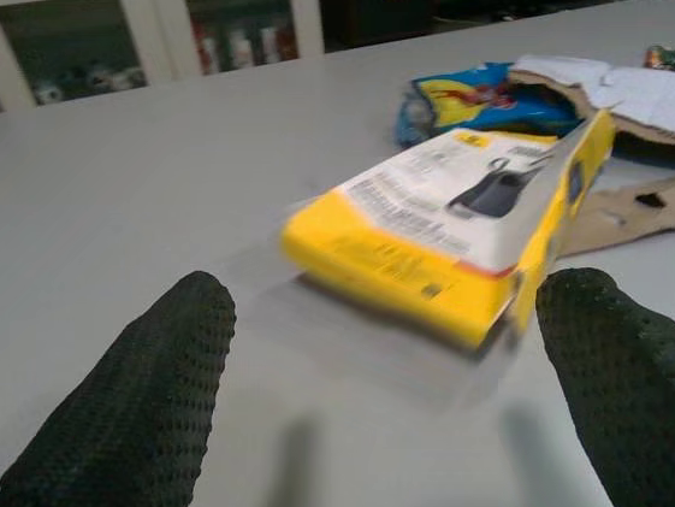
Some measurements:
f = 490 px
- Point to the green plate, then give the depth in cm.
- The camera can't see the green plate from here.
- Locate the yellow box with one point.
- (459, 234)
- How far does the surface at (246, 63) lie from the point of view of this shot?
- ~113.9 centimeters
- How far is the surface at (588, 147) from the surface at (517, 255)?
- ~9.7 centimeters
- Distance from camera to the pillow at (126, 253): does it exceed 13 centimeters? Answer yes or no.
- No pillow in view, so I can't say.
